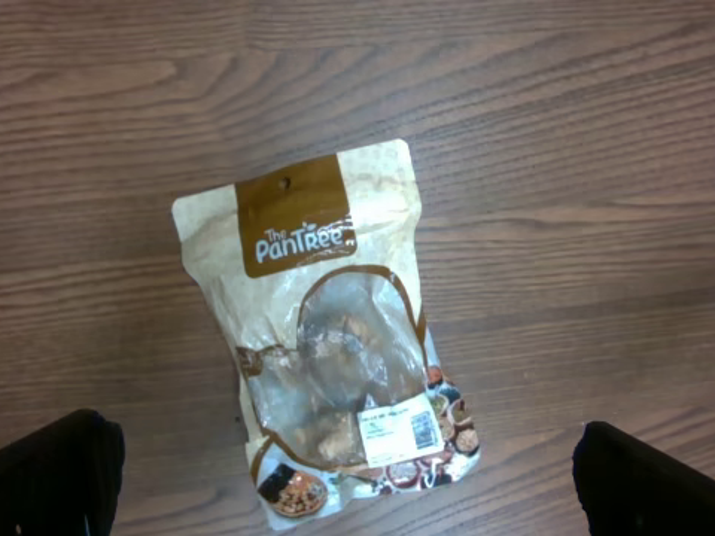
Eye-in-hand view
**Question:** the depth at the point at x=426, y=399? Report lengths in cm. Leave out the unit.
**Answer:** 30.7

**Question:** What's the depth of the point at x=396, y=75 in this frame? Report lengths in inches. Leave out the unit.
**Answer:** 12.8

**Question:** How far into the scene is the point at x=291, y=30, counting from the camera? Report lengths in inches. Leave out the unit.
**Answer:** 12.4

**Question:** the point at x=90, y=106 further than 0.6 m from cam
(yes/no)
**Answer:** No

